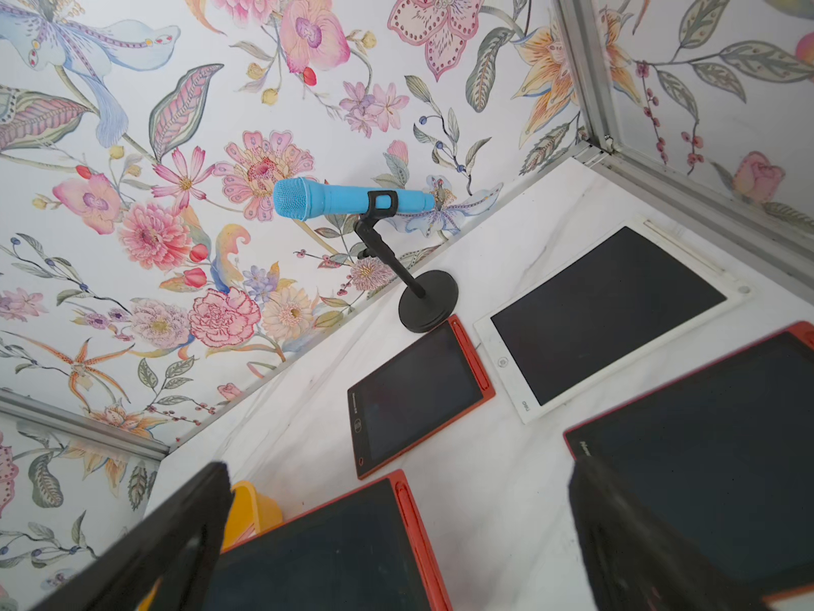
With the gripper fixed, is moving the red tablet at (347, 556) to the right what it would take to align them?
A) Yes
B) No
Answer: A
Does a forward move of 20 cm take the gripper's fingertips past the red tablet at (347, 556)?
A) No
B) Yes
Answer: B
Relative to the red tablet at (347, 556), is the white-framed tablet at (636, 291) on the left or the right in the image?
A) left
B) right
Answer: B
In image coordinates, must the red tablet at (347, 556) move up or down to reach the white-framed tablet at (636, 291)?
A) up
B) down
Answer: A
